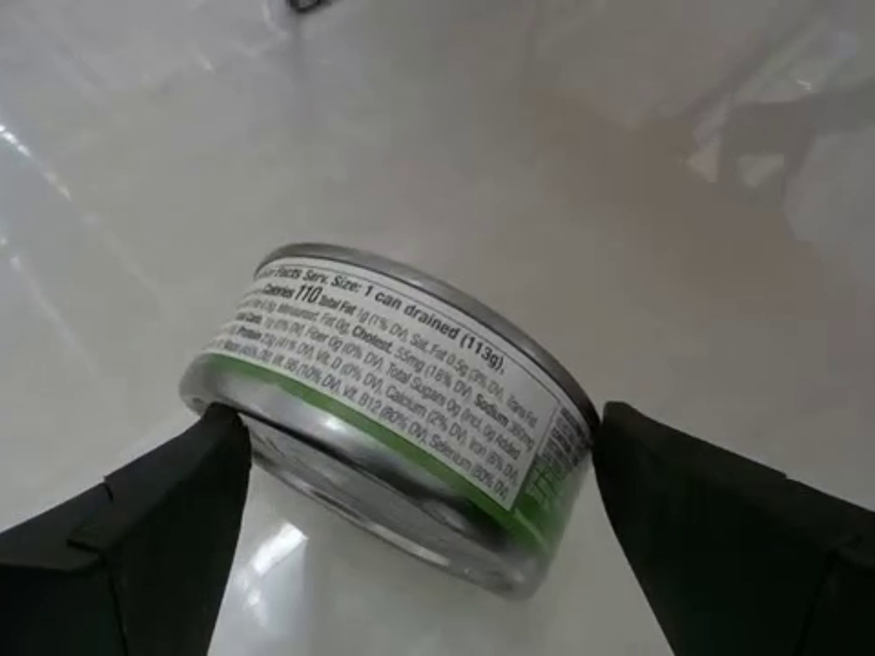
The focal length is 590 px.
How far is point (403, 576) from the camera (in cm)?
16.1
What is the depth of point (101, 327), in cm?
20.3
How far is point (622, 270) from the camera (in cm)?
20.9
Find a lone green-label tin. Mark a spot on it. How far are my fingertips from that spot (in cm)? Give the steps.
Where the fingertips would meet: at (421, 437), depth ≈ 11.0 cm
Lone green-label tin: at (389, 405), depth ≈ 8.9 cm
Forward = object depth − fingertip depth = 8.9 − 11.0 = -2.1 cm
Right of the fingertips ≈ -0.7 cm
Down from the fingertips ≈ -0.8 cm
Distance = √(forward² + right² + down²) = √((-2.1)² + (-0.7)² + (-0.8)²) = 2.4 cm
